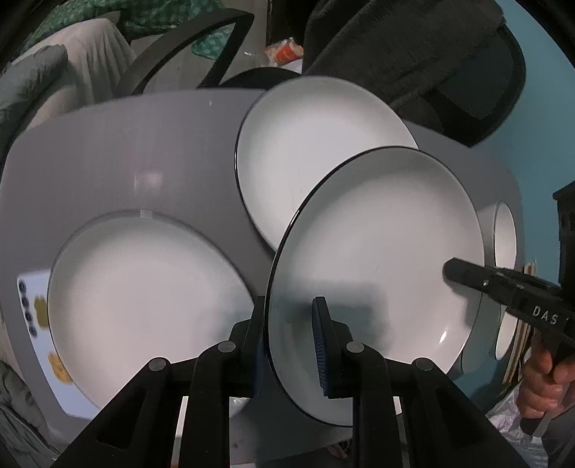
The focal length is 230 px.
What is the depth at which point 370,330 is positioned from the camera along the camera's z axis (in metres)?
0.133

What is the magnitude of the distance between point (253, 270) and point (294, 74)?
452mm

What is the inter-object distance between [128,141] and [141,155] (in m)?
0.020

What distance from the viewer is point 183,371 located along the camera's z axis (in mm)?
66

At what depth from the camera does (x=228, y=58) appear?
34.6 cm

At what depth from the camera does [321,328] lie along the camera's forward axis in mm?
89

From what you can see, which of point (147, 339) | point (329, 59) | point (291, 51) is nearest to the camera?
point (147, 339)

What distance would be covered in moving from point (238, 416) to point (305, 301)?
137 millimetres

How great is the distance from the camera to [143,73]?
0.200m

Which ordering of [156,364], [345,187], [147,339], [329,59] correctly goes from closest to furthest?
[156,364]
[345,187]
[147,339]
[329,59]

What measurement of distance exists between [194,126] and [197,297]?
0.130 metres

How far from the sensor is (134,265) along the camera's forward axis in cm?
13.5

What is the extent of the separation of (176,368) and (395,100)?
485 mm

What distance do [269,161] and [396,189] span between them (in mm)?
83

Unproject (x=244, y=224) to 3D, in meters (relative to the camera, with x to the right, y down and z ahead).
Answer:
(-0.031, -0.007, 0.167)

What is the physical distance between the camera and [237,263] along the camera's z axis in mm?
163

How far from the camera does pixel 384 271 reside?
0.135 m

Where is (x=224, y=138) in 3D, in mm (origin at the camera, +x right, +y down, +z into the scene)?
(-49, -75, 166)

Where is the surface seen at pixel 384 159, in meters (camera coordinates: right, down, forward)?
(0.050, -0.039, 0.110)

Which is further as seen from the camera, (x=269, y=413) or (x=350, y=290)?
(x=269, y=413)

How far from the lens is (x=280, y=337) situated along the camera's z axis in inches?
4.20

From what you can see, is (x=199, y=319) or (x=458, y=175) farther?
(x=458, y=175)

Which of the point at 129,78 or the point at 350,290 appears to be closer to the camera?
the point at 350,290
